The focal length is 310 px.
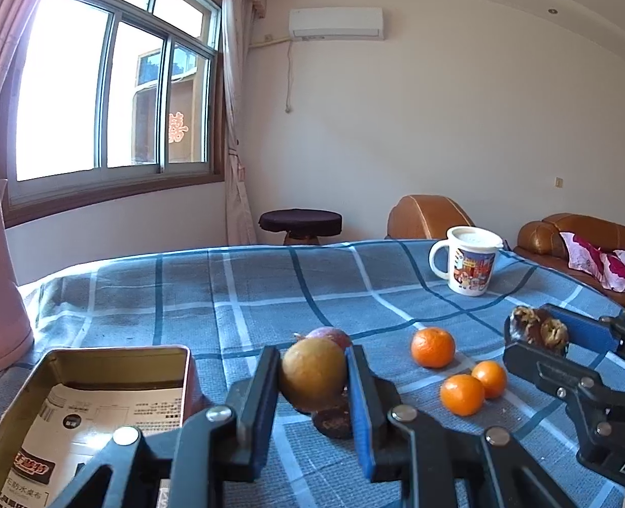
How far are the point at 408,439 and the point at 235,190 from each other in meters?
2.480

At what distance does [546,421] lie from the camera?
0.186 meters

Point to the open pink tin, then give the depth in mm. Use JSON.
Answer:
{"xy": [83, 416], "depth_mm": 182}

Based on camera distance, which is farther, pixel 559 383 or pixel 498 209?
pixel 498 209

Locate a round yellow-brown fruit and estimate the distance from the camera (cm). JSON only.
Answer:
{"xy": [314, 373], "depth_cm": 9.9}

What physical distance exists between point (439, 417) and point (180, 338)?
0.282 m

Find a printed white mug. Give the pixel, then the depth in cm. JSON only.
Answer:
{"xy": [469, 262], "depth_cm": 45.3}

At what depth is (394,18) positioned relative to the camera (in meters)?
2.059

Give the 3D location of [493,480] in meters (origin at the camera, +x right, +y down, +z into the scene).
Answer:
(0.041, 0.050, 0.046)

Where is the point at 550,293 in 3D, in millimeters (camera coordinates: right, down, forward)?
(385, 56, 390)

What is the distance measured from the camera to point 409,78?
219.9 centimetres

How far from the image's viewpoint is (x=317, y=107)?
240.0 cm

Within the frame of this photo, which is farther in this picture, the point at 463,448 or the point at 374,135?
the point at 374,135

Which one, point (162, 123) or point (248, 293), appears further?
point (162, 123)

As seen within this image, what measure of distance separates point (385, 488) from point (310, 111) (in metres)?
2.637

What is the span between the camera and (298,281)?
17.94 inches

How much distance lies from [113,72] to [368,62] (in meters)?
1.941

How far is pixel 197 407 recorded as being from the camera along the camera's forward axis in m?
0.206

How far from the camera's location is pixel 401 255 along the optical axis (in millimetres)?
534

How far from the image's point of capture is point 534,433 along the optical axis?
0.178 meters
